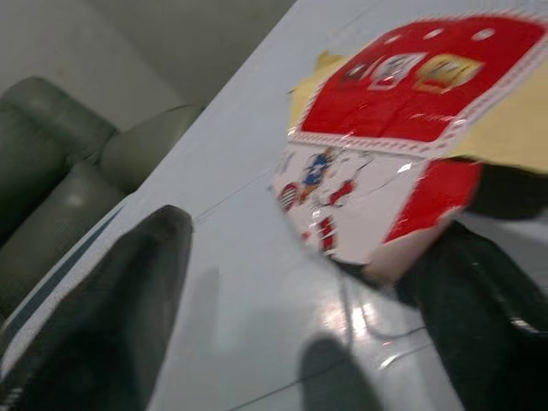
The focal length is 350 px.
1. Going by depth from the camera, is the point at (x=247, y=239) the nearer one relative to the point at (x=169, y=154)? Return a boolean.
true
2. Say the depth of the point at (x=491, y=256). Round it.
3 inches
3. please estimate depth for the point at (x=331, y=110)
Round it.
6 inches
